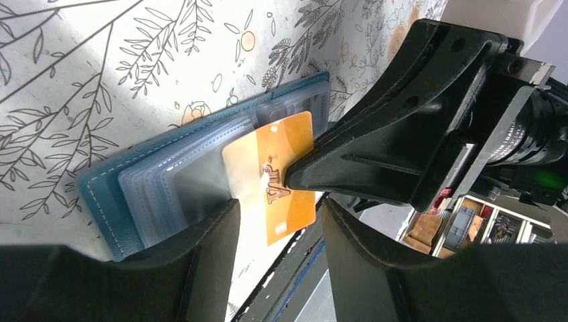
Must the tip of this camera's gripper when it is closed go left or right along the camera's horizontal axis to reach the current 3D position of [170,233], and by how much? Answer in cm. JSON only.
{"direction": "left", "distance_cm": 4.7}

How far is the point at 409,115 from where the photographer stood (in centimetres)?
15.8

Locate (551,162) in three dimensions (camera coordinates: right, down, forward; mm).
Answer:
(182, -1, 195)

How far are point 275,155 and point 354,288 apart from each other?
0.296 feet

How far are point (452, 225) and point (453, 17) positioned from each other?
13.178 ft

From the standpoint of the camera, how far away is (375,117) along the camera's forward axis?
157mm

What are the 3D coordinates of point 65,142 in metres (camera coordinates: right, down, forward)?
(-0.071, -0.007, 0.092)

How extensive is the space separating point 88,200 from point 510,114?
191mm

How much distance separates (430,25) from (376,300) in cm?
15.3

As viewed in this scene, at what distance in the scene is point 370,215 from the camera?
1.426 feet

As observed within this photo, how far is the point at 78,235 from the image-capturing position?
0.347 feet

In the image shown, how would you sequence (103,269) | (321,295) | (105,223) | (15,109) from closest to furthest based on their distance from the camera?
(103,269) < (15,109) < (105,223) < (321,295)

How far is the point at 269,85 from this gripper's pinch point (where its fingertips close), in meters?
0.063

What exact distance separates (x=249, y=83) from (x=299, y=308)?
27.5 cm

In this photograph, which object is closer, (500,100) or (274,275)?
(500,100)

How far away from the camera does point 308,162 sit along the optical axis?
16.2cm

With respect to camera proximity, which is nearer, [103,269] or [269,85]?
[103,269]

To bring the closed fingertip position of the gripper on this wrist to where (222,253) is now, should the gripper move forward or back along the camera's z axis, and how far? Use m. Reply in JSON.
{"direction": "back", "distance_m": 0.045}

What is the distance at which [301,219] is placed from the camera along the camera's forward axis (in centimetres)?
19.5

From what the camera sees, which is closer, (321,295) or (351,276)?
(351,276)

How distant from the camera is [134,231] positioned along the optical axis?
0.116 meters

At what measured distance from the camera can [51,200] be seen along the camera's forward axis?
9.5cm

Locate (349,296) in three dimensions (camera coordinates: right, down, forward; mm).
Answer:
(19, 39, 86)

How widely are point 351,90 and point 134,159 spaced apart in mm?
185

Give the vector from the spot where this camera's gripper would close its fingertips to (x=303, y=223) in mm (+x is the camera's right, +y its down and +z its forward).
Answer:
(15, 22, 49)

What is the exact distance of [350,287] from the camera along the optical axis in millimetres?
85

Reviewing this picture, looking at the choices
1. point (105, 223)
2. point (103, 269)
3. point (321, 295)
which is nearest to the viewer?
point (103, 269)
